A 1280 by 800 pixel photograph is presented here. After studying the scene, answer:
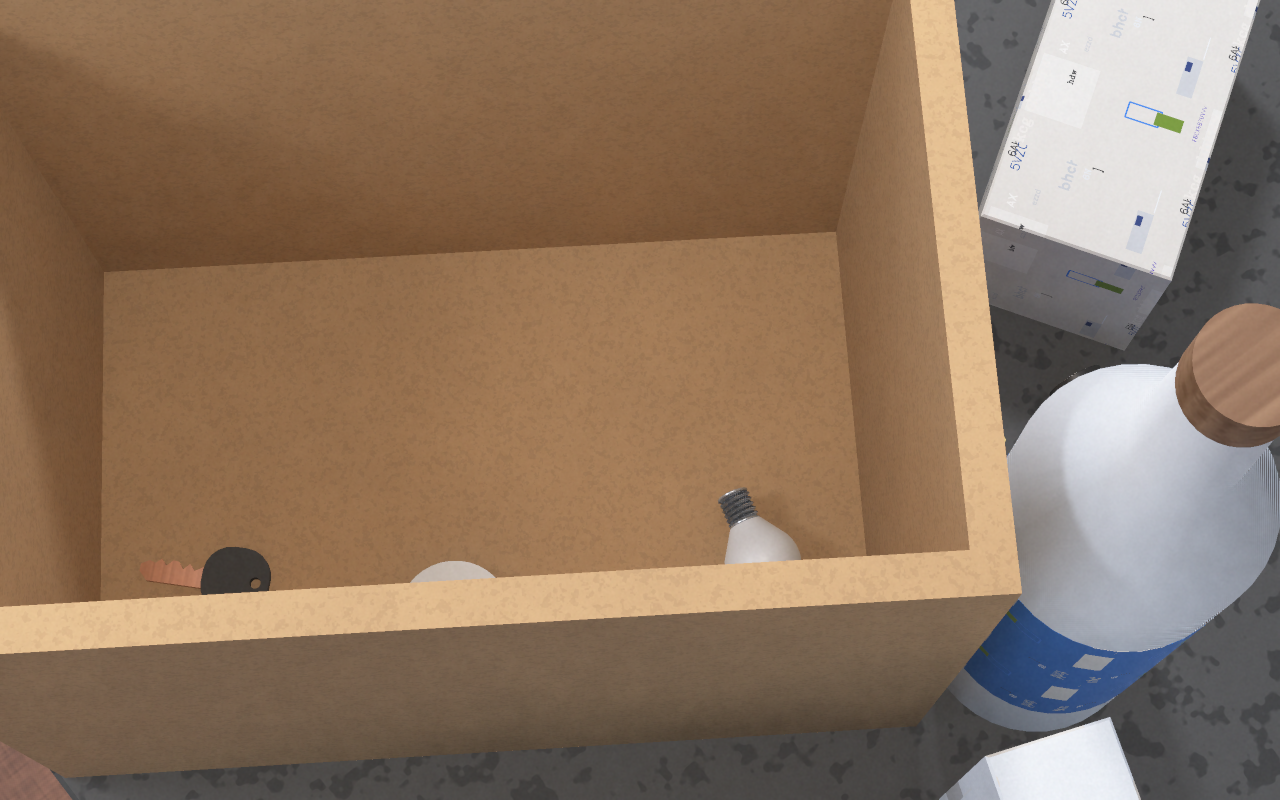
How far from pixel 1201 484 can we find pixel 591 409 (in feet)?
1.013

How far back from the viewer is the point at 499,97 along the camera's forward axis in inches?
27.97

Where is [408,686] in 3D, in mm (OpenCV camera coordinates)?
(-68, 84, 653)

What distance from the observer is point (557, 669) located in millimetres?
641

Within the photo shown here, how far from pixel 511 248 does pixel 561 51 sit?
165 mm

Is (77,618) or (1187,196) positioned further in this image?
(1187,196)

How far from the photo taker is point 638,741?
78.3 centimetres

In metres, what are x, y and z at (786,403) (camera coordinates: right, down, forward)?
(0.054, 0.001, 0.821)

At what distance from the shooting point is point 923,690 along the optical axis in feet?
2.350

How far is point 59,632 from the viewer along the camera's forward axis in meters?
0.574

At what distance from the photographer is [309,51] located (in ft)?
2.203

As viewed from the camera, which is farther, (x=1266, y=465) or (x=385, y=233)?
(x=385, y=233)

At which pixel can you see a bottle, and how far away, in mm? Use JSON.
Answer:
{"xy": [1133, 522], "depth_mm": 581}

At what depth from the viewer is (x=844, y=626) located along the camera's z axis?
607 millimetres

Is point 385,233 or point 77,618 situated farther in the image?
point 385,233

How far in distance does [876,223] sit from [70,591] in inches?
11.69

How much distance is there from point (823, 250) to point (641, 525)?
12.7 cm

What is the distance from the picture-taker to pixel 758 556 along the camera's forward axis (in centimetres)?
77.6
